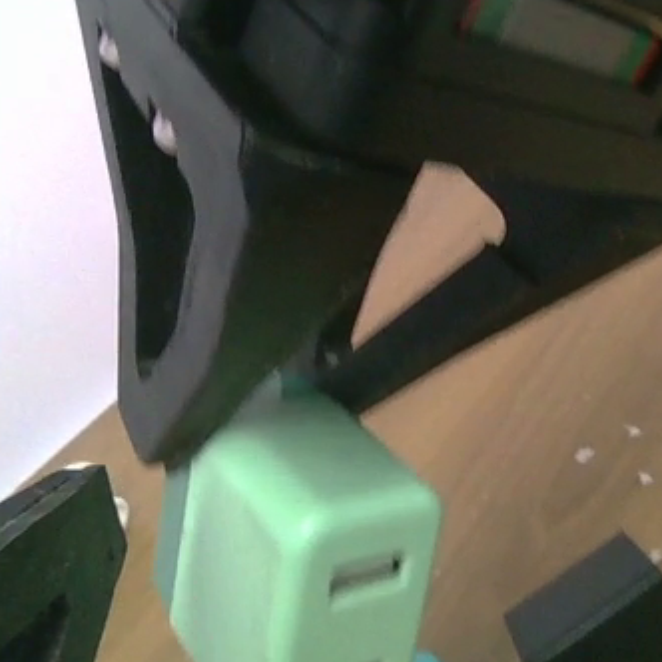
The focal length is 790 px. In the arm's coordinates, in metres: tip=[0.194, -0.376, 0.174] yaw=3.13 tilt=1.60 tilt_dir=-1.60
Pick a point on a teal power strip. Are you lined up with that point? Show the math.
Teal power strip: pixel (296, 553)
Where the gripper would land if lowered vertically: (452, 514)
Offset right in the picture ≈ -0.021 m
Offset up in the picture ≈ 0.002 m
Picture right, in the arm's axes = (cos(yaw), sin(yaw)) = (cos(3.13), sin(3.13)) = (-1.000, 0.012)
Picture up, in the arm's axes = (-sin(yaw), cos(yaw)) = (-0.012, -1.000)
Move = offset right · picture right + offset up · picture up = -0.021 · (-1.000, 0.012) + 0.002 · (-0.012, -1.000) = (0.021, -0.002) m
New position = tip + move = (0.194, -0.376) + (0.021, -0.002) = (0.215, -0.378) m
Length of the move = √(0.021² + (-0.002)²) = 0.021 m
Lined up (within 0.02 m)? 0.021 ≥ 0.02, so no
